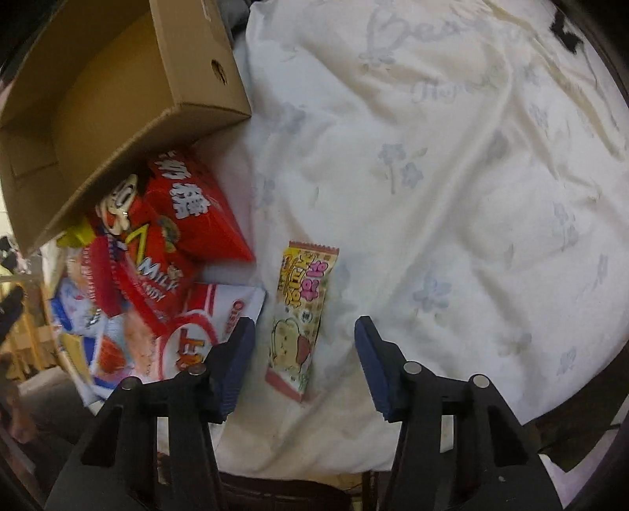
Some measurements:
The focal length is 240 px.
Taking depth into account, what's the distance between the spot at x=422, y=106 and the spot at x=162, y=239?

Approx. 6.6 in.

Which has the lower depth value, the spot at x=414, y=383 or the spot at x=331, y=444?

The spot at x=414, y=383.

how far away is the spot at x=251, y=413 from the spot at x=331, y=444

Approx. 2.6 in.

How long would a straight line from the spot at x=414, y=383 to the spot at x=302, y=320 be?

Approx. 2.7 in.

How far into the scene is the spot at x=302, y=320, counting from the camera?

Approx. 4.8 in.

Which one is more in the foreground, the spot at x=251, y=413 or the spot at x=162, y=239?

The spot at x=162, y=239.

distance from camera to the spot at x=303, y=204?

Approx. 5.5 in.

